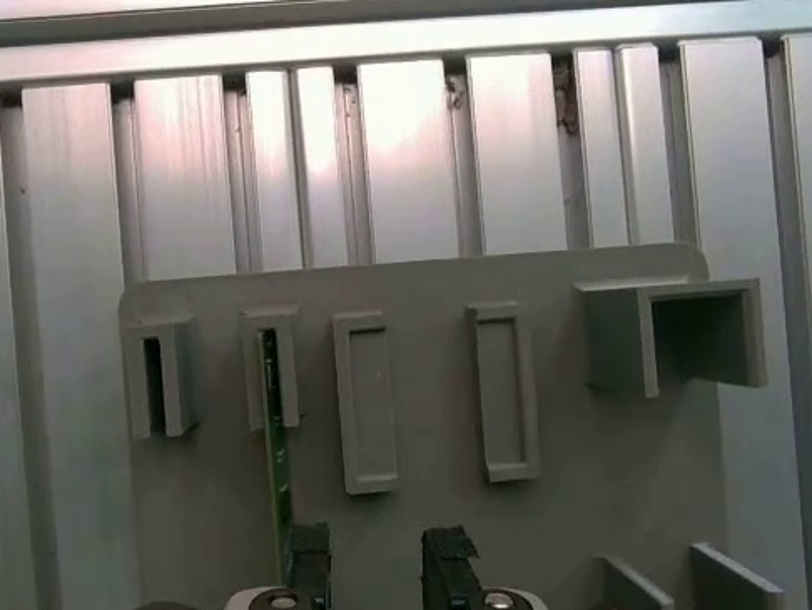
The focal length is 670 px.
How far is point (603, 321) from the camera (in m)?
0.215
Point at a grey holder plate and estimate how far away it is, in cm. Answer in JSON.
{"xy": [592, 473], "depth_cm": 23.0}
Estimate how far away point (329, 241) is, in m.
0.236
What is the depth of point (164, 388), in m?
0.204
